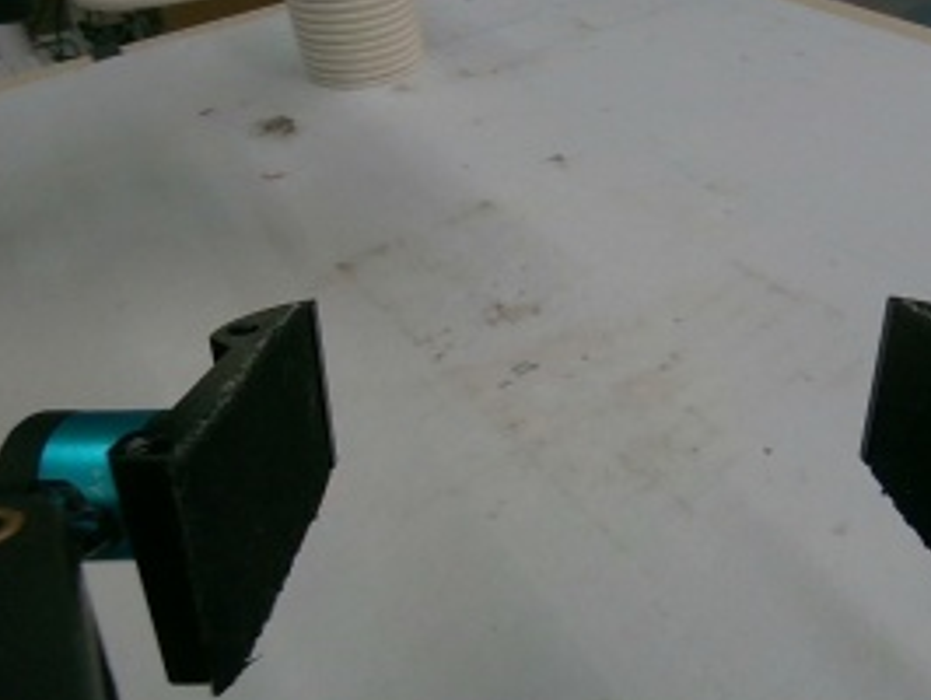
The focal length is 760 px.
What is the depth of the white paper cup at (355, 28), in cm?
42.0
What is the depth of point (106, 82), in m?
0.463
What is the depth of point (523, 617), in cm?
19.2
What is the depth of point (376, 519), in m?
0.216
